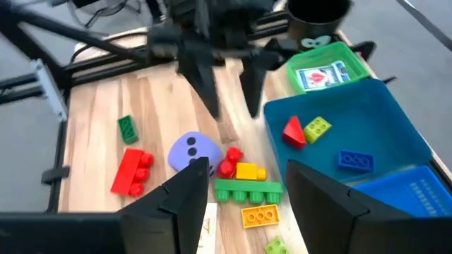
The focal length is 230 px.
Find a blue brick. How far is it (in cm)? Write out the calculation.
Position in the image: (351, 160)
Edges: (337, 159), (373, 165)
Span in the image = √((373 − 337)² + (165 − 159)²) = 36 px
Actual span ≈ 6.7 cm
Distance from the camera = focal length × actual span ÷ span in the image = 230 × 6.7 ÷ 36 = 42.8 cm
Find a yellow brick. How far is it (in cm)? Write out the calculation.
Position in the image: (317, 127)
Edges: (309, 122), (321, 136)
Span in the image = √((321 − 309)² + (136 − 122)²) = 18 px
Actual span ≈ 3.7 cm
Distance from the camera = focal length × actual span ÷ span in the image = 230 × 3.7 ÷ 18 = 47.3 cm
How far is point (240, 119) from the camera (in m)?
0.532
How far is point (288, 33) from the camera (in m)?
0.581
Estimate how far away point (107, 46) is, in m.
0.556
